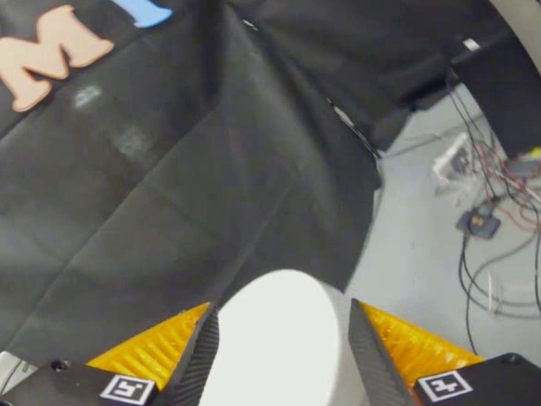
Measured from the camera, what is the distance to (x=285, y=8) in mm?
1014

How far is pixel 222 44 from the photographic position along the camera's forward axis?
94.7 cm

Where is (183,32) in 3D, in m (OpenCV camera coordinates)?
(-0.311, -0.663, 0.860)

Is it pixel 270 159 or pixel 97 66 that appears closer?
pixel 97 66

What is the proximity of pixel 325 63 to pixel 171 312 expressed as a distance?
1.186m

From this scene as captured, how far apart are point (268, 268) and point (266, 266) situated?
0.012m

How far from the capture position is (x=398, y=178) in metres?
1.073

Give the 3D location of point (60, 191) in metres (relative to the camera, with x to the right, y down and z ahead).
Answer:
(-0.500, -0.024, 0.598)

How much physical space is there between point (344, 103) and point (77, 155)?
3.482ft

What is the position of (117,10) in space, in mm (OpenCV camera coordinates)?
(-523, -716, 710)

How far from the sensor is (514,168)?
557mm

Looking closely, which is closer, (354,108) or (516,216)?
(516,216)

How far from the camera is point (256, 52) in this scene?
102.5 centimetres

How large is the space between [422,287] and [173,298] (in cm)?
60.8

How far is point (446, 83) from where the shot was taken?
1.040m

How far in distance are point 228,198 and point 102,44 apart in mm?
665

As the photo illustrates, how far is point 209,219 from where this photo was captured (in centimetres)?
79.5

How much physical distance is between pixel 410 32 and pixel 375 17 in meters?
0.159

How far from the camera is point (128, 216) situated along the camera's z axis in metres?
0.683

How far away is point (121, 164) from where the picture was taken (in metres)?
0.693

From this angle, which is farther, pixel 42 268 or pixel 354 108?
pixel 354 108

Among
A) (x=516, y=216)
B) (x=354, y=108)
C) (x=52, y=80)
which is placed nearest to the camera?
(x=516, y=216)

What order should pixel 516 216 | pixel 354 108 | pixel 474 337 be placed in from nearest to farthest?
pixel 474 337, pixel 516 216, pixel 354 108
